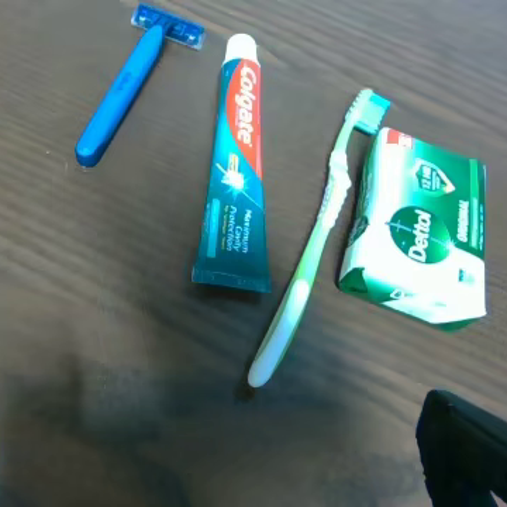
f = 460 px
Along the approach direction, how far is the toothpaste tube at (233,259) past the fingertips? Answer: 4.0 inches
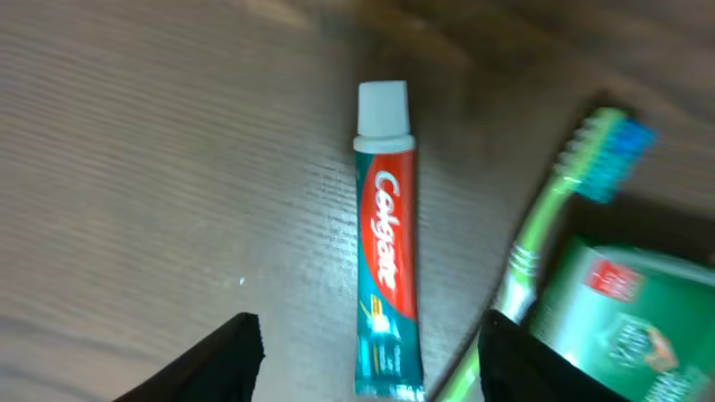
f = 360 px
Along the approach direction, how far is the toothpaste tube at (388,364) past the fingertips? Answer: 1.7 inches
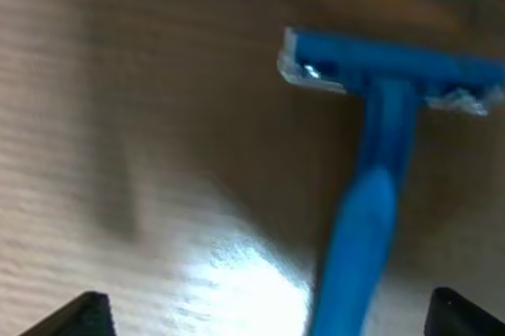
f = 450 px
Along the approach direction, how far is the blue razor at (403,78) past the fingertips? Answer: 0.6 inches
